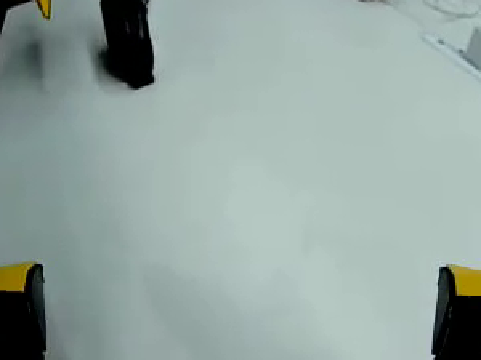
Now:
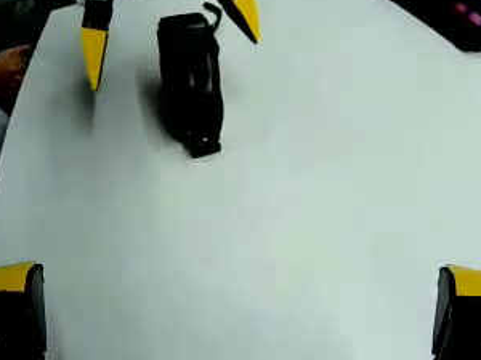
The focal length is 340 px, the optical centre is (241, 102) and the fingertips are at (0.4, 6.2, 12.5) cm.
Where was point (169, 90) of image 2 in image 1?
[112, 47]
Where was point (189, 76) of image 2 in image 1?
[125, 24]
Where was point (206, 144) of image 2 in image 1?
[142, 79]
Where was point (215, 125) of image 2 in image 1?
[148, 64]
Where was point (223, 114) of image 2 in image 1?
[153, 54]
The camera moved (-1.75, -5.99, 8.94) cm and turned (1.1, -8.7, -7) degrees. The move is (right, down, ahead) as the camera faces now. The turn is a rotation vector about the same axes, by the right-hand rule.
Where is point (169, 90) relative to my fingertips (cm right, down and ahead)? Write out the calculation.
Same point in image 1: (112, 47)
Lens distortion: too large to triangulate
Depth by eye ≈ 26.1 cm
Right of the camera ≈ -5.7 cm
Down from the camera ≈ -1.0 cm
From the fingertips = (right, down, depth) − fingertips = (-5.7, -1.0, 26.1) − (0.4, 6.2, 12.5) = (-6.1, -7.2, 13.6) cm
Between the fingers? no
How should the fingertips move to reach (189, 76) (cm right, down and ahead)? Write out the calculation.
Same point in image 1: (125, 24)
Lens distortion: too large to triangulate
Depth by eye ≈ 25.0 cm
Right of the camera = (x − centre x) × depth ÷ focal length = (189 − 241) × 25.0 ÷ 340 = -3.8 cm
Down from the camera = (y − centre y) × depth ÷ focal length = (76 − 102) × 25.0 ÷ 340 = -1.9 cm
From the fingertips = (right, down, depth) − fingertips = (-3.8, -1.9, 25.0) − (0.4, 6.2, 12.5) = (-4.2, -8.1, 12.5) cm
Between the fingers? no
